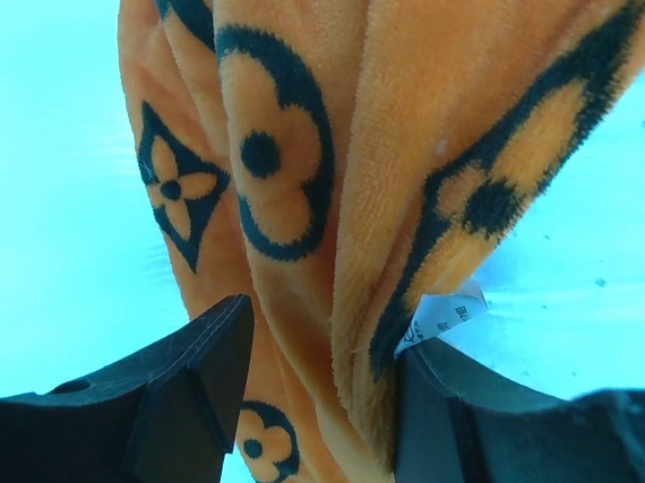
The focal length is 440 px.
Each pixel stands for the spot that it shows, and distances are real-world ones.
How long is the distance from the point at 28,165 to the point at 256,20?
0.17m

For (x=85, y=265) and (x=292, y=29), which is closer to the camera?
(x=292, y=29)

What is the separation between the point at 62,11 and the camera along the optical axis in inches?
8.19

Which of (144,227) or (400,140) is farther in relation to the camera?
(144,227)

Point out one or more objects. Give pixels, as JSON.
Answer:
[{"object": "pillowcase", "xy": [298, 151]}, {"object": "small white tag", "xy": [444, 317]}]

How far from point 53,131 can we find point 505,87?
21.3 cm

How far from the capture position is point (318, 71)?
112mm

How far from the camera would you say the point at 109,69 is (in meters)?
0.22

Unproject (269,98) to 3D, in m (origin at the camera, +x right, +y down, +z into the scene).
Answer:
(-0.014, -0.037, 0.118)

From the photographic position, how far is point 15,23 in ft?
0.68

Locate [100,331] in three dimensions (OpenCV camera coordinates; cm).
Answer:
(-12.1, 4.9, 24.2)

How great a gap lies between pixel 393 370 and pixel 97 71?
200 millimetres

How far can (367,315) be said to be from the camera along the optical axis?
0.354 feet

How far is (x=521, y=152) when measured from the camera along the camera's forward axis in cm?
9.3

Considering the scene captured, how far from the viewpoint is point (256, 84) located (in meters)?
0.12

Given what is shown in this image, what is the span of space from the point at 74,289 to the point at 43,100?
0.312ft

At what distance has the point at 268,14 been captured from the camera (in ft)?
0.36
